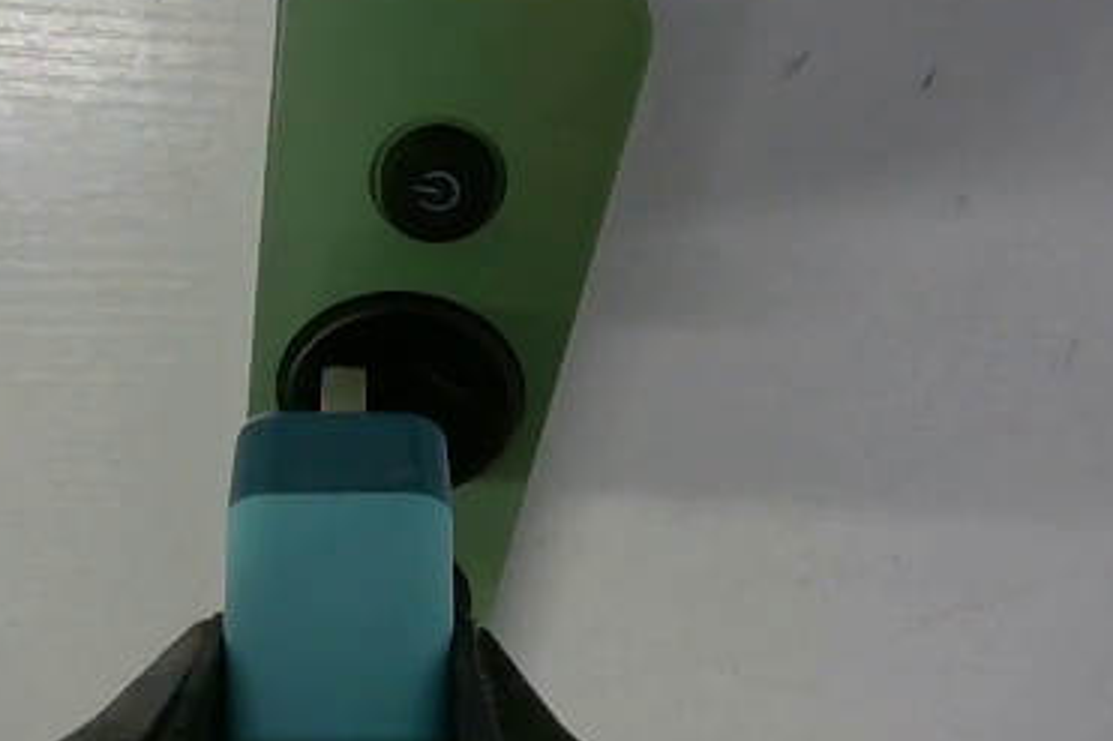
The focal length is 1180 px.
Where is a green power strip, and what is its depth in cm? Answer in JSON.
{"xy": [463, 55], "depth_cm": 14.2}
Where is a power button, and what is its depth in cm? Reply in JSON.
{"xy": [436, 178], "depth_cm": 15.3}
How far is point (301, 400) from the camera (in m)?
0.17
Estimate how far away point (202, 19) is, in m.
0.17
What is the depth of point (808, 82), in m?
0.17
